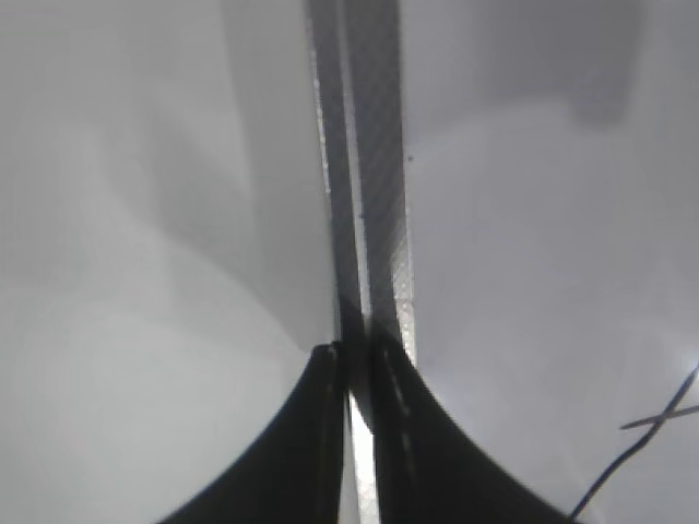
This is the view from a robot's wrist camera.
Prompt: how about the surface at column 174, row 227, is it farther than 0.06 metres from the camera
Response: Yes.

